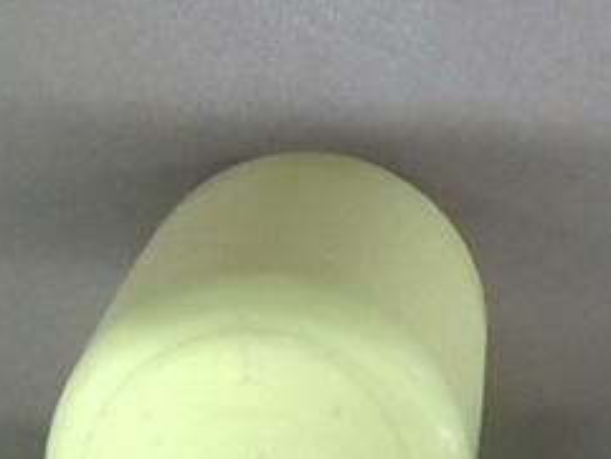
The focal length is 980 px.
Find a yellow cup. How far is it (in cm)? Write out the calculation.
Position in the image: (264, 432)
Edge pixels: (64, 393), (477, 442)
Size in the image = √((477 − 64)² + (442 − 393)²) = 416 px
Actual size ≈ 5.4 cm
Depth = focal length × actual size ÷ size in the image = 980 × 5.4 ÷ 416 = 12.7 cm
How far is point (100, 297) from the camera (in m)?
0.207
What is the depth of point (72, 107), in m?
0.204
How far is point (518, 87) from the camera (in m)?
0.204
